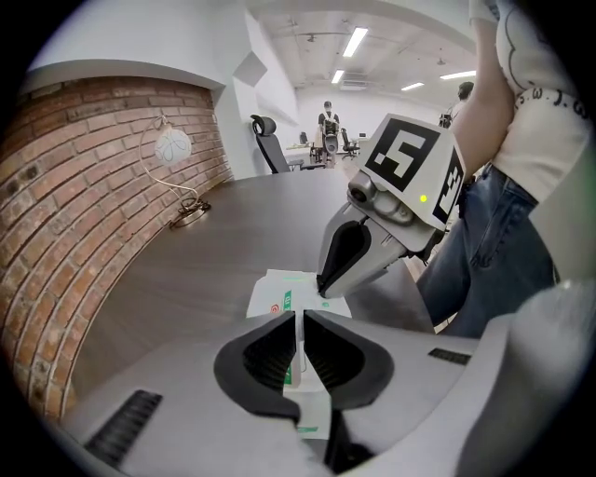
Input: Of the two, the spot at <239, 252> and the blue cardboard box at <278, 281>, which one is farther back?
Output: blue cardboard box not visible
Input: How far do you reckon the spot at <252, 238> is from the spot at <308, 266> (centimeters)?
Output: approximately 17 cm
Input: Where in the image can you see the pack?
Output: <287, 295>
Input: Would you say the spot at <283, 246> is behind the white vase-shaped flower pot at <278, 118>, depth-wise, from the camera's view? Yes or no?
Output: no white vase-shaped flower pot visible
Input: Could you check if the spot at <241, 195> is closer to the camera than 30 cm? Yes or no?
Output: no
